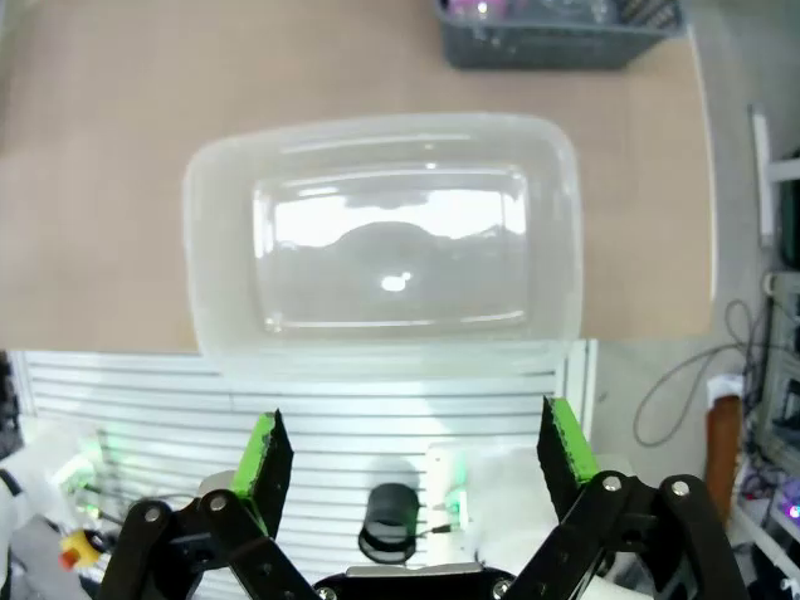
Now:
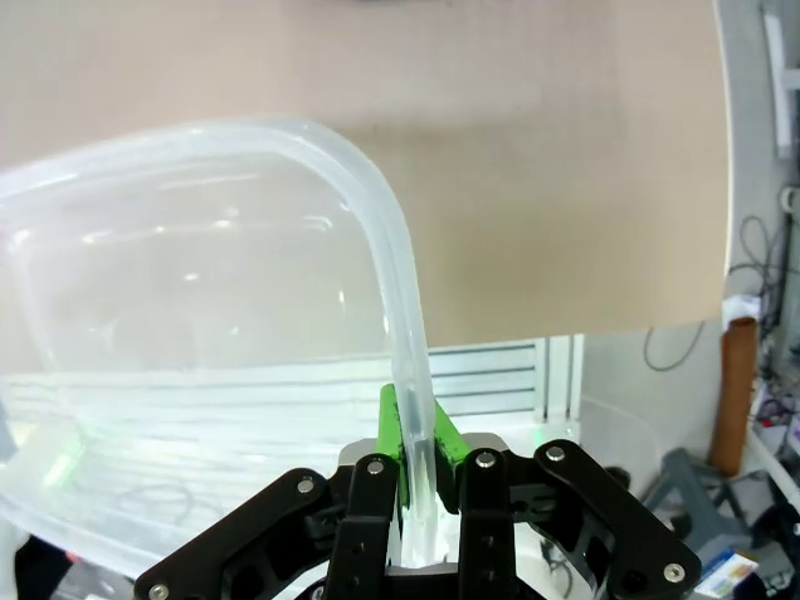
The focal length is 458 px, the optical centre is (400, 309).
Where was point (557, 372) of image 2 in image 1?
[574, 398]
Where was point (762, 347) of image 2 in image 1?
[746, 423]
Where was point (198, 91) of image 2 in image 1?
[329, 119]
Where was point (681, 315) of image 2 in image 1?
[679, 328]
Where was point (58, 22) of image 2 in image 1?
[202, 37]
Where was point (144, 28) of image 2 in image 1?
[287, 61]
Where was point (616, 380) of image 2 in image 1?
[608, 454]
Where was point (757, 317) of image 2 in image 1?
[741, 395]
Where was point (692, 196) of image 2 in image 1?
[685, 235]
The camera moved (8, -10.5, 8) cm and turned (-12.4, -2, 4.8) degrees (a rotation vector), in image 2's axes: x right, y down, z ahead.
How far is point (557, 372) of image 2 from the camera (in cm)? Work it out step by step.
Match in image 1: (574, 398)
Lens distortion: too large to triangulate
Estimated depth ≈ 53.0 cm
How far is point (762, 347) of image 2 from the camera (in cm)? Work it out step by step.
Match in image 1: (746, 423)
Lens distortion: too large to triangulate
Estimated depth ≈ 122.8 cm
